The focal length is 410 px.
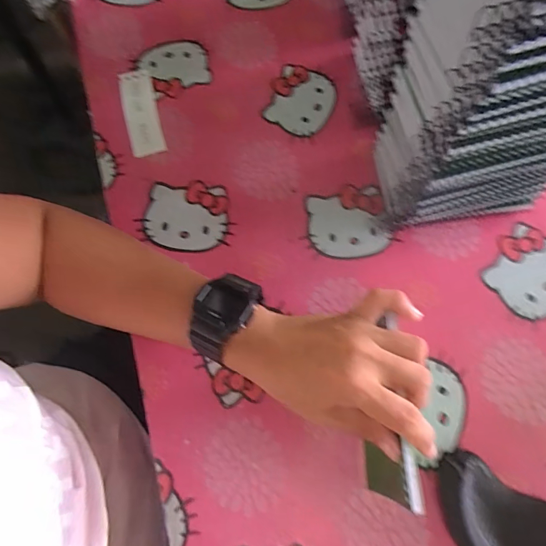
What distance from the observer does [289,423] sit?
13.06 inches

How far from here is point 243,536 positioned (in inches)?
12.11

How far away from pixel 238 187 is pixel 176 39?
0.203 metres

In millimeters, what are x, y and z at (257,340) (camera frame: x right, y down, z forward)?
(-11, 46, 277)

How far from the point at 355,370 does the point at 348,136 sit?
10.27 inches

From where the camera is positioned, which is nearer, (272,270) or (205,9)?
(272,270)

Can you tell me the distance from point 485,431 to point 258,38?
456 millimetres

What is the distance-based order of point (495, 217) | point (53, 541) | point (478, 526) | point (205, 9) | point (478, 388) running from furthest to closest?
point (205, 9)
point (495, 217)
point (478, 388)
point (478, 526)
point (53, 541)

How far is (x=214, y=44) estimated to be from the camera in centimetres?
46.0

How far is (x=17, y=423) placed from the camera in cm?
23.8

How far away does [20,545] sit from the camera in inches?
9.01

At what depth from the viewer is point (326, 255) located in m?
0.379

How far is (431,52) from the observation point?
278mm

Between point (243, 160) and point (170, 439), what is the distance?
262 mm

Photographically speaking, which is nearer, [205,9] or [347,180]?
[347,180]

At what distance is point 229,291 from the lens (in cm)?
28.1

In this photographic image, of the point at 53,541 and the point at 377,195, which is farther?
the point at 377,195

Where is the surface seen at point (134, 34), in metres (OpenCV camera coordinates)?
(-0.155, -0.268, 0.462)

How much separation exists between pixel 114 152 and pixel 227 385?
0.258 meters

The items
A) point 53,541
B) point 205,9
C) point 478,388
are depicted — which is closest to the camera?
point 53,541

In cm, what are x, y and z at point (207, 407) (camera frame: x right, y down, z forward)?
(-5.4, 11.0, 33.8)

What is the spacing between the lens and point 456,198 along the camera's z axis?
342mm

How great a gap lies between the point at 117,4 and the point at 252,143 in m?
0.252
